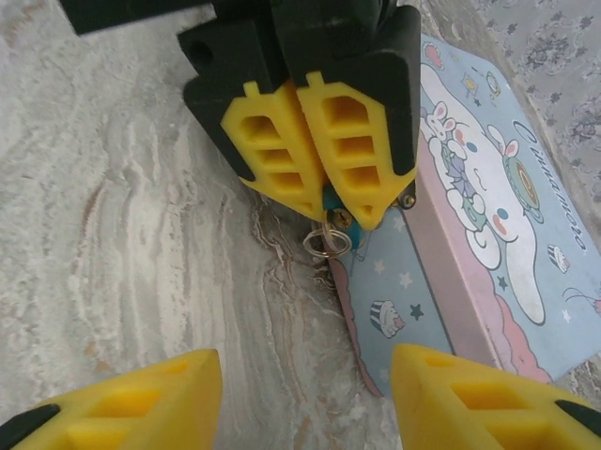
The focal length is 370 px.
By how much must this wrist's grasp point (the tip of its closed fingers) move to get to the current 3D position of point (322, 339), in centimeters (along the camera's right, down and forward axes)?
(0.9, 2.1, 8.7)

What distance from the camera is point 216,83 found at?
0.088 meters

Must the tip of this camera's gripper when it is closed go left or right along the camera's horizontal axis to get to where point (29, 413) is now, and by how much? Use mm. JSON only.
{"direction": "left", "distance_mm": 48}

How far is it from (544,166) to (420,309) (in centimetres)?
12.6

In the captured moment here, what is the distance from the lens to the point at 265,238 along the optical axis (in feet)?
0.612

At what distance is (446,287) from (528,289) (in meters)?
0.039

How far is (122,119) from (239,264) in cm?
8.9

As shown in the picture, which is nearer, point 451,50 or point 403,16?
point 403,16

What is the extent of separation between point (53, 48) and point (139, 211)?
90mm

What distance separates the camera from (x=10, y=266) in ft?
0.423

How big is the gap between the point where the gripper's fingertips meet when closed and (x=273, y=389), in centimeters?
7.5

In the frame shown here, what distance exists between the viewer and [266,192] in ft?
0.404

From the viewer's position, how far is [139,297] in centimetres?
14.6

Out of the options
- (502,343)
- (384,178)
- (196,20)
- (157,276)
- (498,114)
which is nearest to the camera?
(384,178)

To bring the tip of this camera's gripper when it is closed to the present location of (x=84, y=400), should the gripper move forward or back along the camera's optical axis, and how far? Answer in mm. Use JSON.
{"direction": "back", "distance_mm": 27}

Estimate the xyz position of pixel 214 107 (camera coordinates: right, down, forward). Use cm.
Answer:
(-2.2, -3.0, 9.3)

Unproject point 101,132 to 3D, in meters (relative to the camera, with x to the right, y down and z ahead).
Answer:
(-0.091, -0.042, 0.165)

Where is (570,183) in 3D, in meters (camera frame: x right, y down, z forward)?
(0.315, -0.050, 0.426)

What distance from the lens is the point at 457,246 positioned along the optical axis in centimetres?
14.0

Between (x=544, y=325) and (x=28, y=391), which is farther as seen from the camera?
(x=544, y=325)

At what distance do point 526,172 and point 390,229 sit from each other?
0.302 ft

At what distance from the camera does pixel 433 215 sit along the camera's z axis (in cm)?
14.2

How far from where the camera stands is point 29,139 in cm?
14.9

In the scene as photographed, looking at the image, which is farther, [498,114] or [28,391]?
[498,114]

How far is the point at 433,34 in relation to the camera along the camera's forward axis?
397 millimetres

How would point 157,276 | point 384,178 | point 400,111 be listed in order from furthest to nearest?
point 157,276
point 384,178
point 400,111

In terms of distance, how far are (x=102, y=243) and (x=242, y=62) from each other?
0.103 m
